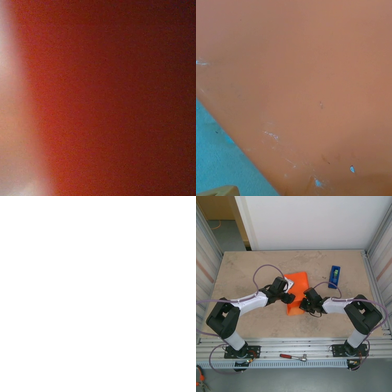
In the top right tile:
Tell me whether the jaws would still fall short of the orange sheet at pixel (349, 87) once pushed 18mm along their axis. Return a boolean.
True
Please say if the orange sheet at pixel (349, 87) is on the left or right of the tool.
Right
